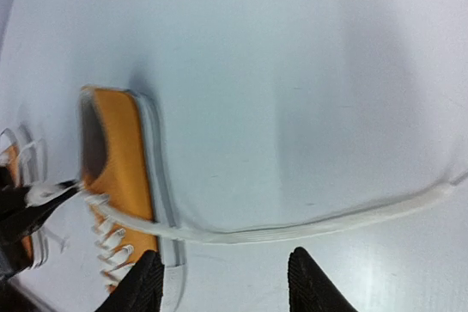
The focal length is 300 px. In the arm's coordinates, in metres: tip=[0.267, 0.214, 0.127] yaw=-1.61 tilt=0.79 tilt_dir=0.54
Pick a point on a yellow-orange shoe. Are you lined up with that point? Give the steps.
Yellow-orange shoe: at (122, 162)
Going straight down, the gripper lands at: (315, 207)
Gap right in the image ≈ -0.153 m
Gap up in the image ≈ 0.034 m
Image right, in the arm's axes = (cos(yaw), sin(yaw)) = (cos(-1.61), sin(-1.61)) = (-0.039, -0.999)
Image up, in the arm's axes = (-sin(yaw), cos(yaw)) = (0.999, -0.039)
Move = gap right × image right + gap up × image up = -0.153 × (-0.039, -0.999) + 0.034 × (0.999, -0.039) = (0.040, 0.152) m
New position = tip + move = (0.267, 0.214) + (0.040, 0.152) = (0.307, 0.366) m
Length of the move = √(0.040² + 0.152²) = 0.157 m
Lined up (within 0.02 m)? 0.157 ≥ 0.02, so no
